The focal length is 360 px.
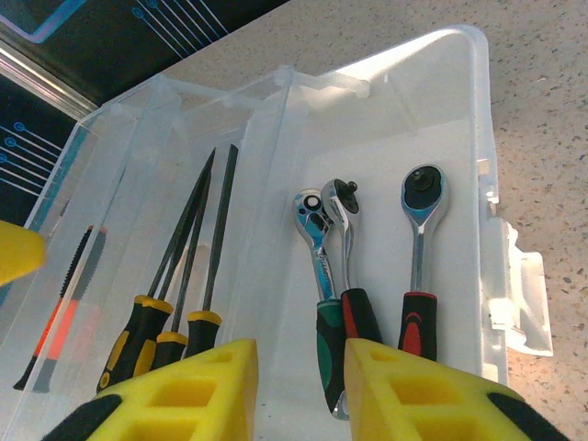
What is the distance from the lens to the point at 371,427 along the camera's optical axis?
0.064 m

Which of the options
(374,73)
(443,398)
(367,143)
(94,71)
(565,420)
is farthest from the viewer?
(94,71)

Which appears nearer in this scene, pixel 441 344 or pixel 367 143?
pixel 441 344

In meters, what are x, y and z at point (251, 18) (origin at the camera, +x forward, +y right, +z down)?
(0.521, -0.064, -0.300)

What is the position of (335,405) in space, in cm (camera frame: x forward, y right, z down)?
(19.5, 2.2, 9.9)

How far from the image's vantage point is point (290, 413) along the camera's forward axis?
221mm

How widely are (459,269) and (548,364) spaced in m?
0.059

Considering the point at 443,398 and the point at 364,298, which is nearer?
the point at 443,398

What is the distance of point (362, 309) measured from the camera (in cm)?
20.8

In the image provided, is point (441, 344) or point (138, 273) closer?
point (441, 344)

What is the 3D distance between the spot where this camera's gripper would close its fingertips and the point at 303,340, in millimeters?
150

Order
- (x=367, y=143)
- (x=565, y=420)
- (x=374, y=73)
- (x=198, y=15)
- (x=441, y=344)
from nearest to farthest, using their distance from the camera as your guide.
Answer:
(x=565, y=420)
(x=441, y=344)
(x=374, y=73)
(x=367, y=143)
(x=198, y=15)

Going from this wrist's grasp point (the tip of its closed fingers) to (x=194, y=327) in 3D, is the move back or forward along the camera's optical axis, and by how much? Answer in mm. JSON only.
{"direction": "forward", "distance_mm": 87}

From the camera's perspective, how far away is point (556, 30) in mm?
230

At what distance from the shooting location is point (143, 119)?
23.4 cm

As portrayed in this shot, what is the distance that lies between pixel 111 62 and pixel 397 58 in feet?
2.078

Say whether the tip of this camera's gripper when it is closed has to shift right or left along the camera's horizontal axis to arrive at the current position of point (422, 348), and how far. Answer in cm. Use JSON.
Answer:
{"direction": "right", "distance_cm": 6.3}

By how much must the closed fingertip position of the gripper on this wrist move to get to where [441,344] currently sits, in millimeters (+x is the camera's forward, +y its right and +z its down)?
(97, 76, 29)

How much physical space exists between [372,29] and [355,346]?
33.9 centimetres

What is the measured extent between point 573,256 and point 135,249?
0.815 feet

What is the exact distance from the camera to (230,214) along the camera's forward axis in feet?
0.757

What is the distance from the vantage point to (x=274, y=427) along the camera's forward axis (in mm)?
223

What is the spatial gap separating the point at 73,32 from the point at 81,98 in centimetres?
18.2

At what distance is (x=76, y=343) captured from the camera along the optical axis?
0.645ft

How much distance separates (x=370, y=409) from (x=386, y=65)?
0.202 metres

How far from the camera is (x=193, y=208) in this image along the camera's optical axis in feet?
0.802

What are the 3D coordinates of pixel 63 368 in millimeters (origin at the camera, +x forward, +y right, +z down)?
(187, -122, 76)
